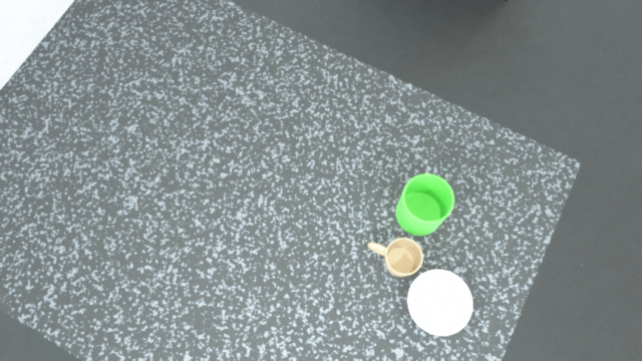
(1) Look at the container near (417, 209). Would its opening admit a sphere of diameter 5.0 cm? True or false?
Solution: true
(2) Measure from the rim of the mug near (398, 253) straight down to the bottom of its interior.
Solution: 5.7 cm
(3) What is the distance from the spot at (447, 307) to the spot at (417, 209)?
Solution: 20.6 cm
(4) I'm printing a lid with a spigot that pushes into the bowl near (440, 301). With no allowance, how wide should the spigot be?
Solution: 11.9 cm
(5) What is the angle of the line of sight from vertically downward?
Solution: 19 deg
